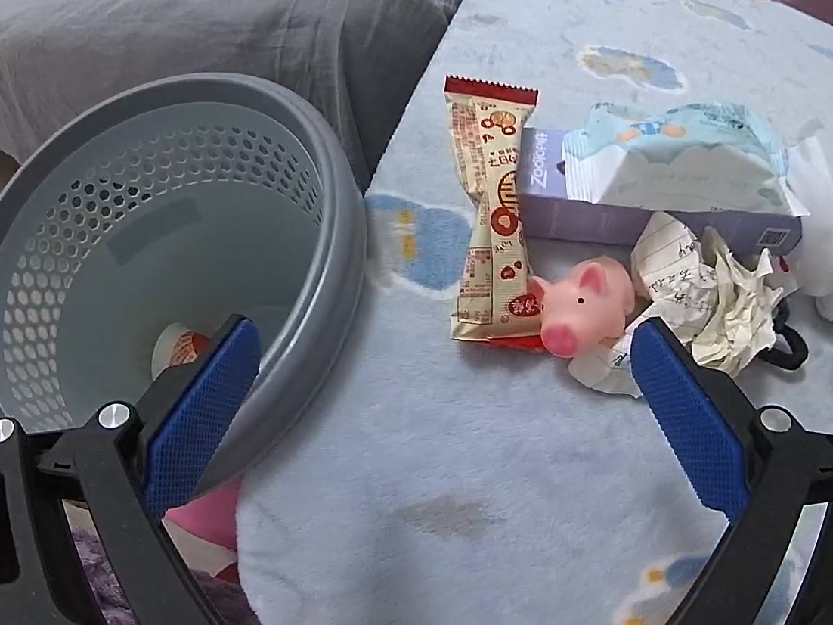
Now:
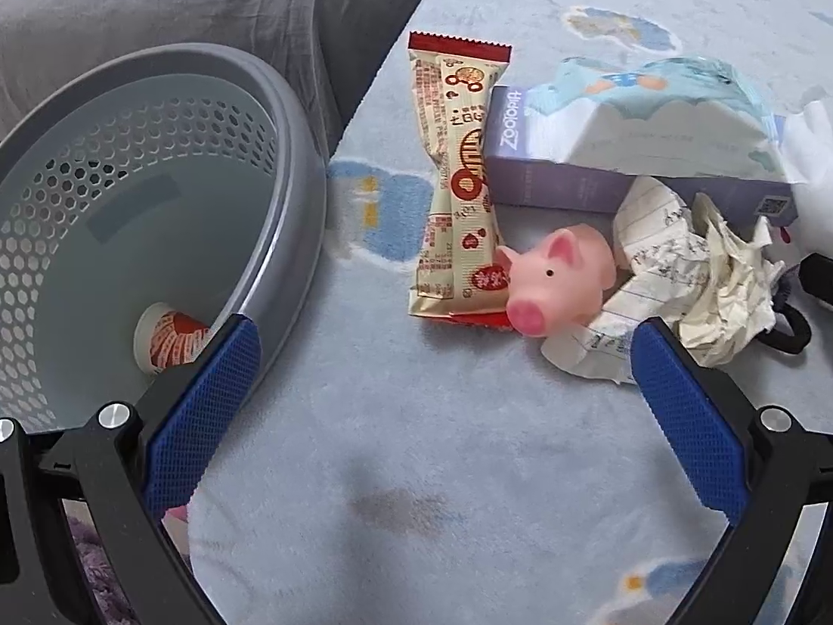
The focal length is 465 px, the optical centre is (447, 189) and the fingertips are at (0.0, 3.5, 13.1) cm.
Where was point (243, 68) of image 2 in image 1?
[277, 101]
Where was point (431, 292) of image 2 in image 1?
[470, 318]
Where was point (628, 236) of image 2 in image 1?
[646, 267]
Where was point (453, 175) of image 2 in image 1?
[492, 213]
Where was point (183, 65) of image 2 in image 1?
[213, 94]
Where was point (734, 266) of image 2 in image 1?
[739, 293]
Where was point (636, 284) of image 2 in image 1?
[654, 310]
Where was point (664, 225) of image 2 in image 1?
[678, 257]
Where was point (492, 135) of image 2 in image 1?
[524, 175]
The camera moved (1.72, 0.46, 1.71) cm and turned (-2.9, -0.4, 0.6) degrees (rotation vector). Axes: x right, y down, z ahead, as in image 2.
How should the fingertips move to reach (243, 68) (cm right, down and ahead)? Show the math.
Match in image 1: (277, 101)
Lens distortion: too large to triangulate
Depth ≈ 22.9 cm
Right of the camera ≈ -11.1 cm
Down from the camera ≈ -6.6 cm
Offset = (right, down, depth) - fingertips = (-11.1, -6.6, 22.9) - (0.0, 3.5, 13.1) = (-11.1, -10.1, 9.8) cm
Would closing now pinch that exact spot? no
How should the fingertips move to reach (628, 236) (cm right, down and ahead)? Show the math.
Match in image 1: (646, 267)
Lens distortion: too large to triangulate
Depth ≈ 16.4 cm
Right of the camera ≈ 6.8 cm
Down from the camera ≈ 1.7 cm
Offset = (right, down, depth) - fingertips = (6.8, 1.7, 16.4) - (0.0, 3.5, 13.1) = (6.8, -1.8, 3.3) cm
Would closing now pinch that exact spot? no
